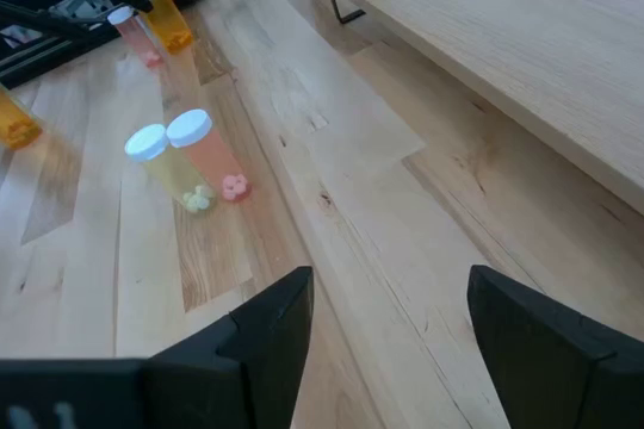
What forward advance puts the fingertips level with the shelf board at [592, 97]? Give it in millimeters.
85 mm
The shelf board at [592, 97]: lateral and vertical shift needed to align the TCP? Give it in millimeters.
95 mm to the right / 45 mm up
